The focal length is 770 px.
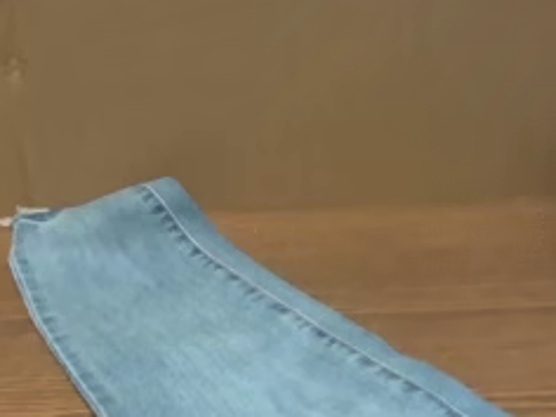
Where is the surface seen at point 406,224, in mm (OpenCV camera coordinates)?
(92, 13, 613)

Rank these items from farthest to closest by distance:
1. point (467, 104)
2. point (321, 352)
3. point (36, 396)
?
point (467, 104) → point (321, 352) → point (36, 396)

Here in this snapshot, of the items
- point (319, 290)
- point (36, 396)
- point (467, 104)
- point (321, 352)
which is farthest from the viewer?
point (467, 104)

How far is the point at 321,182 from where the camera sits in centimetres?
63.5

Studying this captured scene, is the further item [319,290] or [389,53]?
[389,53]

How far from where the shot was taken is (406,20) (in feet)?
1.95

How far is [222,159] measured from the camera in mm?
616

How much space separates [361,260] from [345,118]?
4.68 inches

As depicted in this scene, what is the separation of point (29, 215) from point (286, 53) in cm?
23.9

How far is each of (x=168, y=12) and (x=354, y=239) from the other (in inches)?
8.50

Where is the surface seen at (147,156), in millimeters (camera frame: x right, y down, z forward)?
(-104, -42, 606)

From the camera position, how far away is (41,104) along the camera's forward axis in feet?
1.89

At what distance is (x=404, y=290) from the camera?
52.2 cm

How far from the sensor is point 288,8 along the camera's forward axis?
577 mm

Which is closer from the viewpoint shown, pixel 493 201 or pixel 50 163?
pixel 50 163

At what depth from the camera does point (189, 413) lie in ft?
1.30

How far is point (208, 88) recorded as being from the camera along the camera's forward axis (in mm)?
591

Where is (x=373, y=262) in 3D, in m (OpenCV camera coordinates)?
(0.063, 0.038, 0.556)

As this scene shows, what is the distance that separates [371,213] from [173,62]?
0.639 feet

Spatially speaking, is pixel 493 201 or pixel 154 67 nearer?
pixel 154 67

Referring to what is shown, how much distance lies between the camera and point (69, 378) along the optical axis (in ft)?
1.39

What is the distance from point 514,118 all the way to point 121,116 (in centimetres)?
29.8

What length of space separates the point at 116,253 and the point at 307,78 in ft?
0.64
